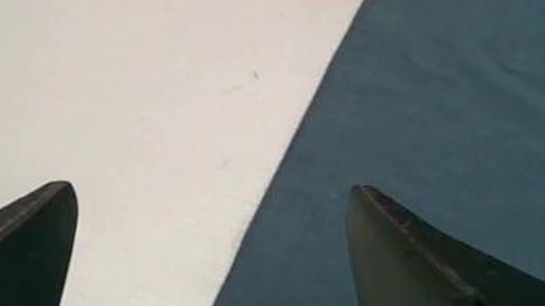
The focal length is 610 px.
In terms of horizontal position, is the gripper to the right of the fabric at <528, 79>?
no
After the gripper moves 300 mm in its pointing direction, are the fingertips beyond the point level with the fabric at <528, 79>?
yes
